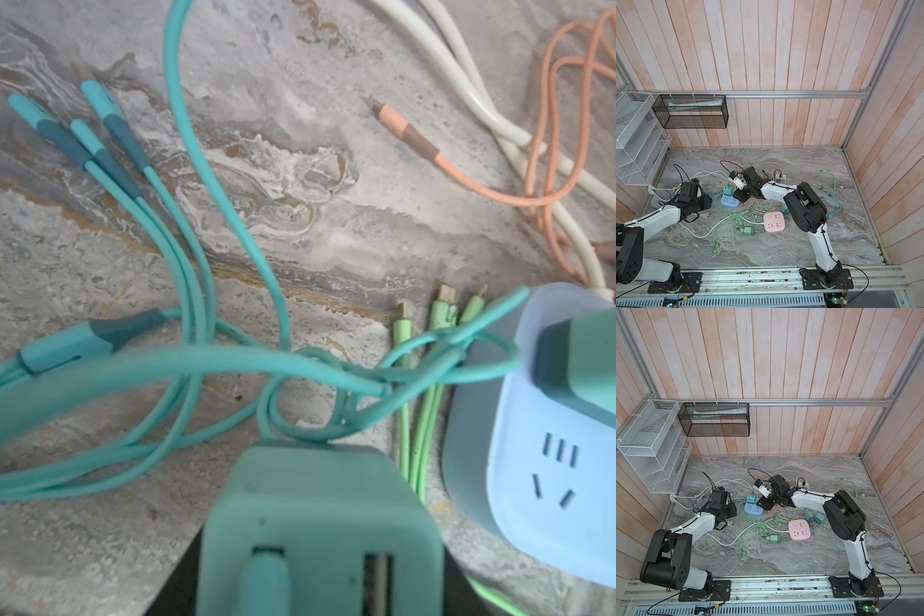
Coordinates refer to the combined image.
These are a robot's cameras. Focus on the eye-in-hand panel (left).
1. How big is the gap between the gripper tips and the teal plug at (321, 532)? Roughly is fine. Spell it out.
Four centimetres
